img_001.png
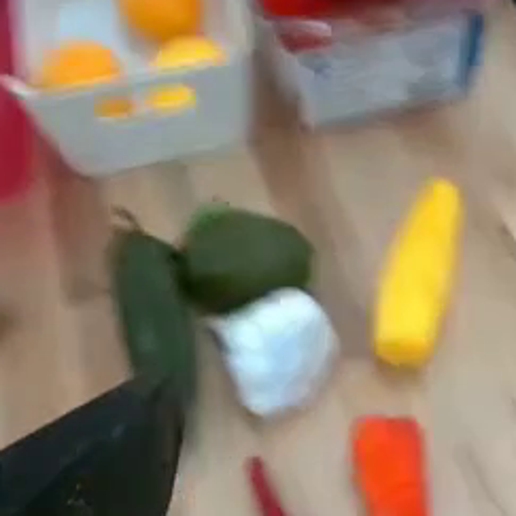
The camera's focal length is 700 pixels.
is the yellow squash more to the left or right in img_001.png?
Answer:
right
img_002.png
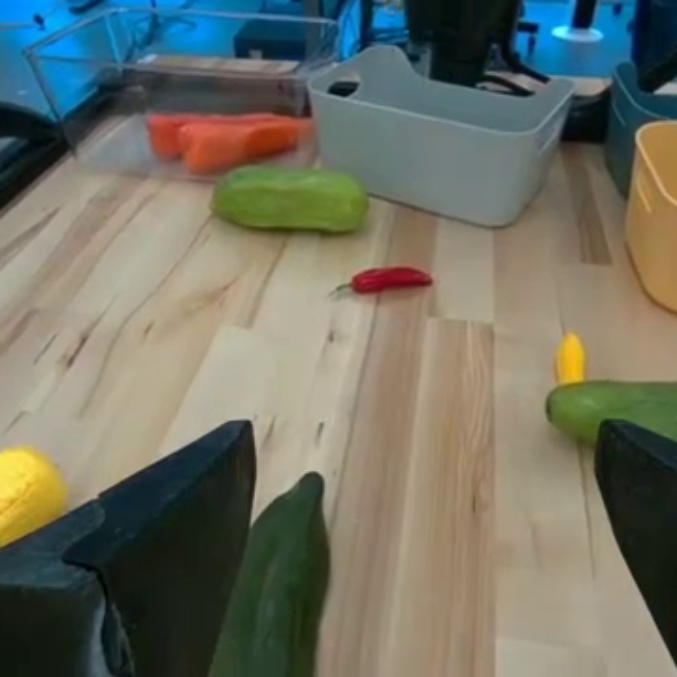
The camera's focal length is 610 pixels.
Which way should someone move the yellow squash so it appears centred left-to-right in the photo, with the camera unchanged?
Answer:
right
